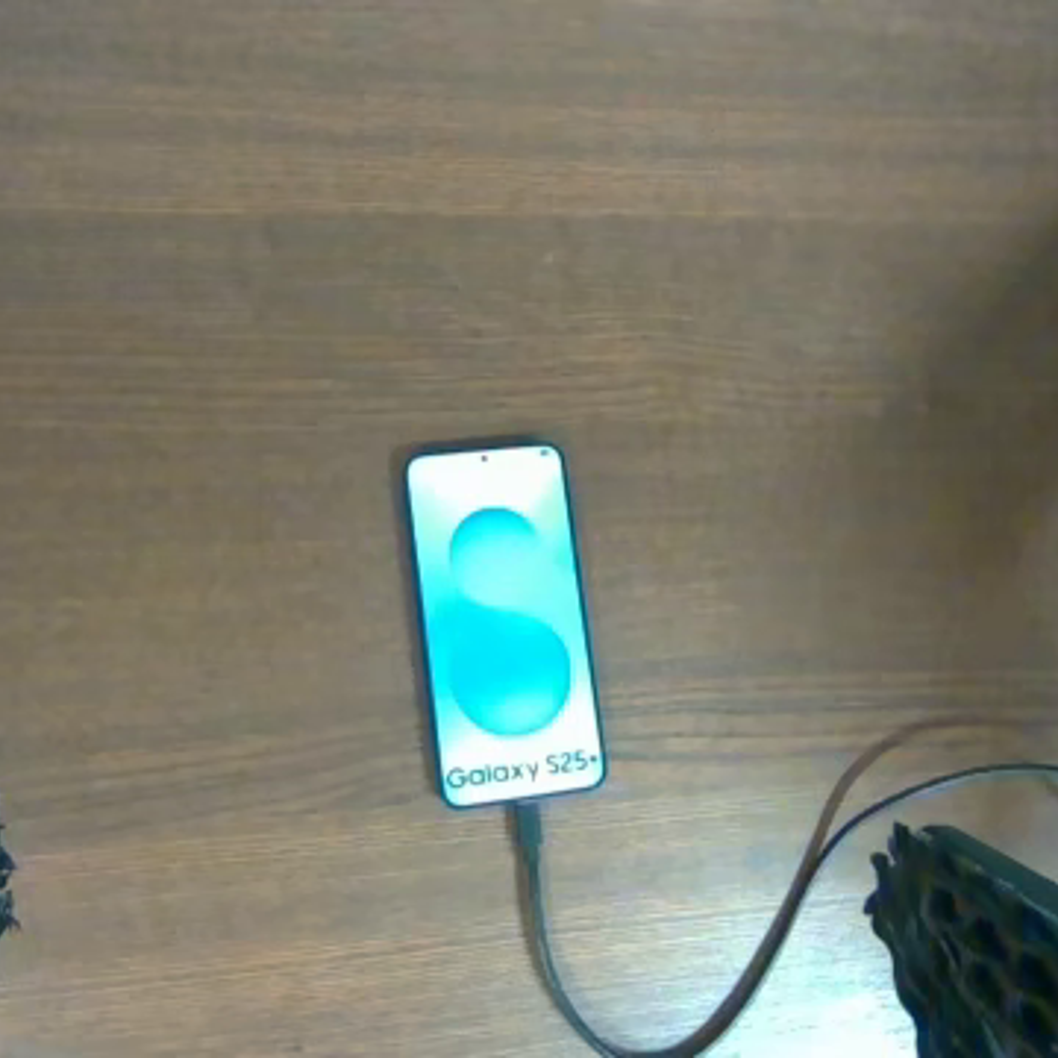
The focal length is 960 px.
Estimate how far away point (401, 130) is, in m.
0.471
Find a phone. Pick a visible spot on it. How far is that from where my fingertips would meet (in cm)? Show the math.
Where the fingertips would meet: at (450, 869), depth ≈ 9.5 cm
Phone: at (521, 750), depth ≈ 42.5 cm
Ahead = object depth - fingertip depth = 42.5 - 9.5 = 33.0 cm
Right of the fingertips ≈ 2.8 cm
Down from the fingertips ≈ 6.4 cm
Straight-line distance = sqrt(ahead^2 + right^2 + down^2) = sqrt(33.0^2 + 2.8^2 + 6.4^2) = 33.7 cm
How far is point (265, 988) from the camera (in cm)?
39.7
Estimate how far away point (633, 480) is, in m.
0.462
